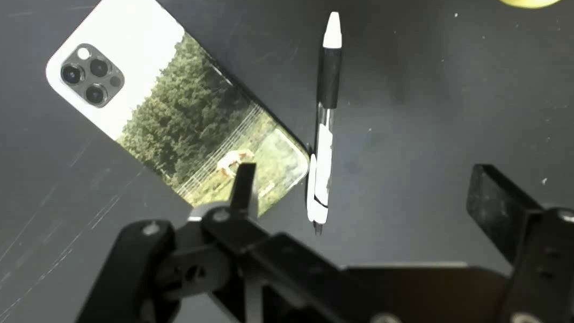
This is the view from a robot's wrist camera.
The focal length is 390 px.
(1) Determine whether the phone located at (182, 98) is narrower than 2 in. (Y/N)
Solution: N
